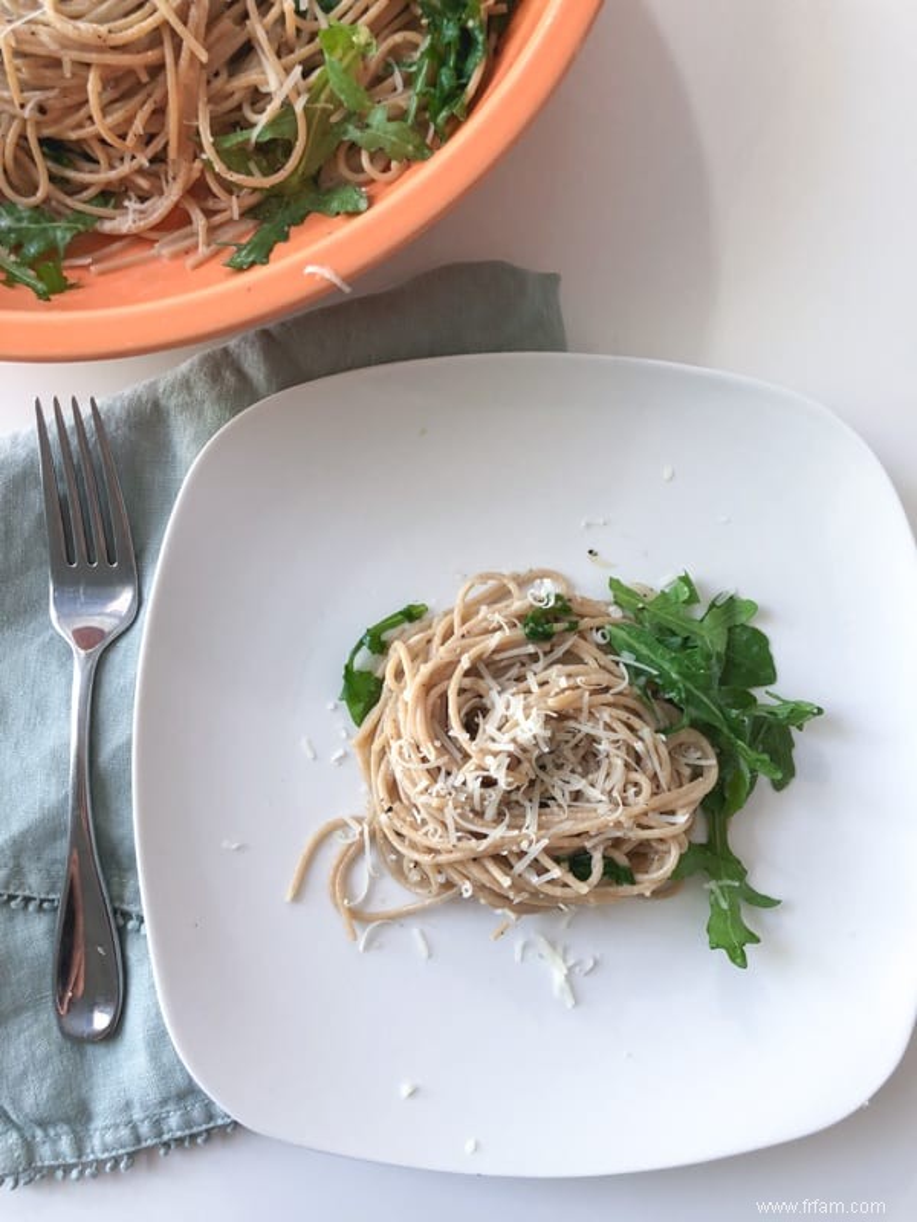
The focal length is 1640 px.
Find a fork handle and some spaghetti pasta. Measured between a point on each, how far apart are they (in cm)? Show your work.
Fork handle: pixel (84, 895), depth ≈ 49.8 cm
Spaghetti pasta: pixel (517, 762), depth ≈ 49.3 cm
Difference in the image plane ≈ 13.8 cm
Depth difference = 49.8 - 49.3 = 0.5 cm
Total distance = √(difference in the image plane² + depth difference²) = √(13.8² + 0.5²) = 13.8 cm
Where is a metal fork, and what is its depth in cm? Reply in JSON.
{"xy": [86, 631], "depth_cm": 51.1}
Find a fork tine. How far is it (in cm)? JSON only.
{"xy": [51, 494], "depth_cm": 50.6}
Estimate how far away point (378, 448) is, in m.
0.504
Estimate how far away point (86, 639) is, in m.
0.511
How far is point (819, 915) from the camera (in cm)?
50.0
